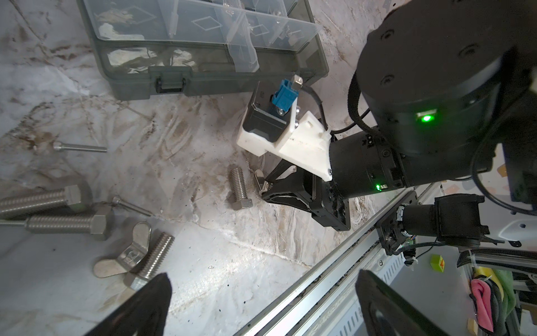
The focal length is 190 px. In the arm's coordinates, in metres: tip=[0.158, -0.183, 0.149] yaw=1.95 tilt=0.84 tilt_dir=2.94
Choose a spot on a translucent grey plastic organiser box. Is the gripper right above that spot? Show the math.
Translucent grey plastic organiser box: pixel (135, 16)
Where the gripper would land: (197, 248)
Gap right in the picture ~ -0.080 m
Gap up in the picture ~ 0.206 m
Picture right, in the arm's axes = (cos(yaw), sin(yaw)) = (cos(1.95), sin(1.95)) = (-0.370, 0.929)
Picture up, in the arm's axes = (-sin(yaw), cos(yaw)) = (-0.929, -0.370)
Move = gap right * picture right + gap up * picture up = -0.080 * (-0.370, 0.929) + 0.206 * (-0.929, -0.370) = (-0.162, -0.151) m
Target = tip + move = (0.158, -0.183) + (-0.162, -0.151) = (-0.004, -0.334) m
Length of the move = sqrt((-0.162)**2 + (-0.151)**2) = 0.221 m
Lined up (within 0.02 m)? 0.221 >= 0.02, so no
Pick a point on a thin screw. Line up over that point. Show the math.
Thin screw: pixel (58, 146)
Where the gripper would land: (197, 248)
Gap right in the picture ~ -0.122 m
Gap up in the picture ~ 0.088 m
Picture right, in the arm's axes = (cos(yaw), sin(yaw)) = (cos(1.95), sin(1.95)) = (-0.370, 0.929)
Picture up, in the arm's axes = (-sin(yaw), cos(yaw)) = (-0.929, -0.370)
Move = gap right * picture right + gap up * picture up = -0.122 * (-0.370, 0.929) + 0.088 * (-0.929, -0.370) = (-0.037, -0.146) m
Target = tip + move = (0.158, -0.183) + (-0.037, -0.146) = (0.121, -0.329) m
Length of the move = sqrt((-0.037)**2 + (-0.146)**2) = 0.151 m
Lined up already (within 0.02 m)? 0.151 >= 0.02, so no
